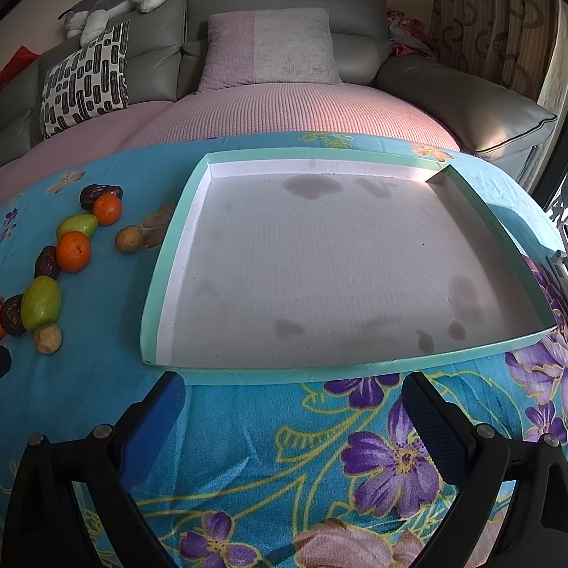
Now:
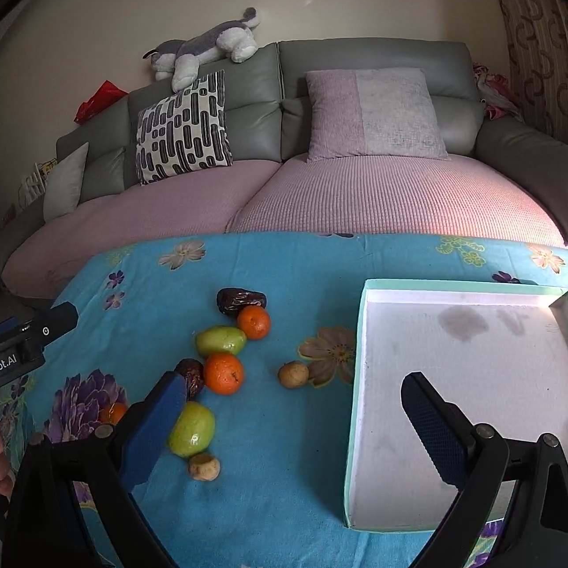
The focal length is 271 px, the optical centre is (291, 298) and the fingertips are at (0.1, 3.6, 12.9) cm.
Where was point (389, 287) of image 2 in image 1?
[229, 160]
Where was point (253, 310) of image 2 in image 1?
[106, 197]
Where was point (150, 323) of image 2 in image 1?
[31, 239]
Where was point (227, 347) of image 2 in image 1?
[79, 230]
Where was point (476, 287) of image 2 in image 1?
[327, 154]
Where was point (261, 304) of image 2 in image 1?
[116, 194]
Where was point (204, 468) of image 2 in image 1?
[44, 333]
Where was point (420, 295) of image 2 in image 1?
[264, 165]
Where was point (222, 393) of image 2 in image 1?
[71, 270]
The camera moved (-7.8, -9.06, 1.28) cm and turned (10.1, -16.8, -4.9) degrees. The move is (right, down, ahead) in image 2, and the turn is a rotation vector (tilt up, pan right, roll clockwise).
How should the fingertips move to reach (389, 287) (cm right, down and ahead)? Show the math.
Match in image 1: (229, 160)
Lens distortion: too large to triangulate
Estimated depth ≈ 27.5 cm
Right of the camera ≈ 10.4 cm
Down from the camera ≈ -1.1 cm
From the fingertips = (right, down, depth) - fingertips = (10.4, -1.1, 27.5) - (0.1, 3.6, 12.9) = (10.3, -4.7, 14.6) cm
If I closed now, would that point be between the fingertips? no
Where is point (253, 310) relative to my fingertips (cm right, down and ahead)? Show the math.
Match in image 1: (106, 197)
Lens distortion: too large to triangulate
Estimated depth ≈ 28.1 cm
Right of the camera = (x - centre x) × depth / focal length = (253 - 291) × 28.1 / 271 = -3.9 cm
Down from the camera = (y - centre y) × depth / focal length = (310 - 298) × 28.1 / 271 = 1.2 cm
From the fingertips = (right, down, depth) - fingertips = (-3.9, 1.2, 28.1) - (0.1, 3.6, 12.9) = (-4.0, -2.4, 15.2) cm
If I closed now, would that point be between the fingertips? no
